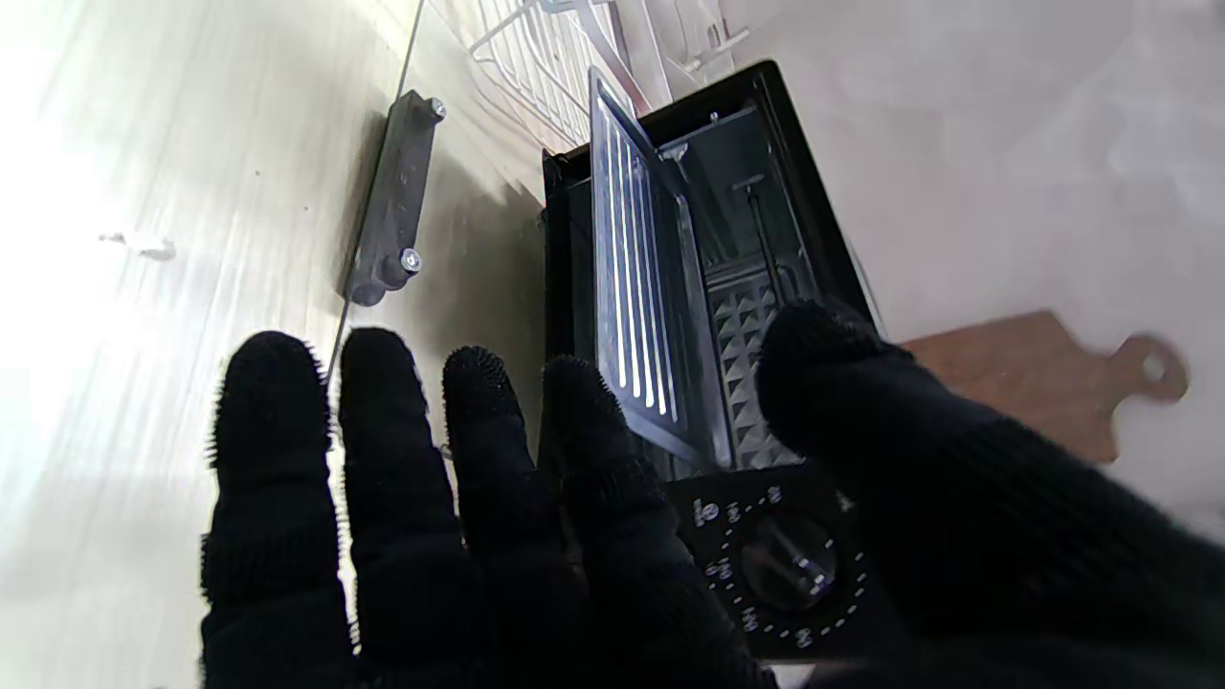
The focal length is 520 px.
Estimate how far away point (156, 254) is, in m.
0.157
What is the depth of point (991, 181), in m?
0.567
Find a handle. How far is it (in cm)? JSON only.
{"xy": [1146, 362], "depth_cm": 45.9}
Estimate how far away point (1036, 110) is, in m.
0.565
